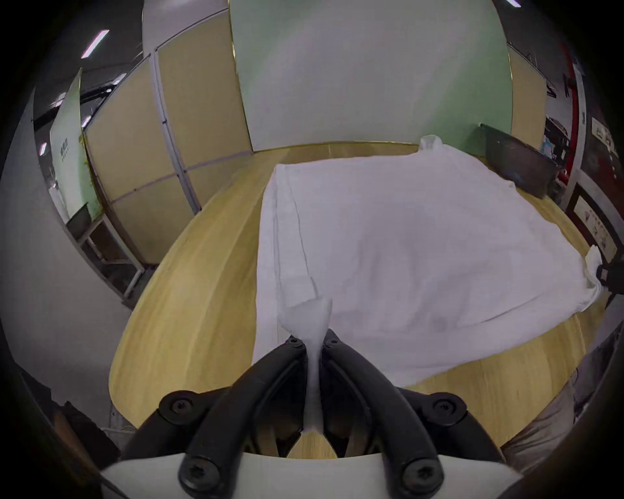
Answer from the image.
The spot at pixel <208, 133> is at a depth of 22 in.
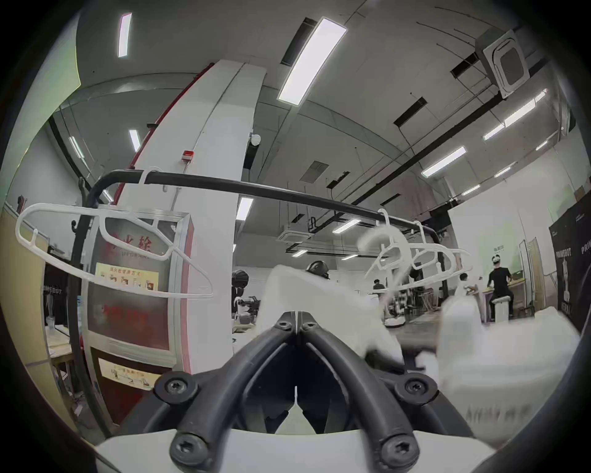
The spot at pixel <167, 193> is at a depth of 42 in.
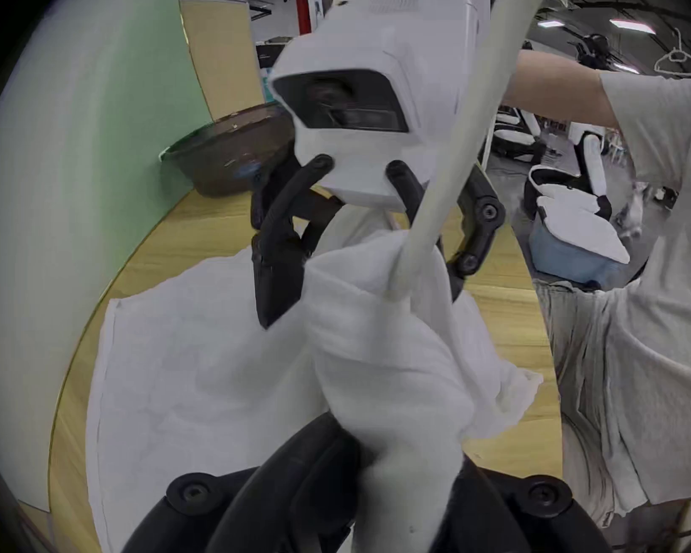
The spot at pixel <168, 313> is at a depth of 11 in.
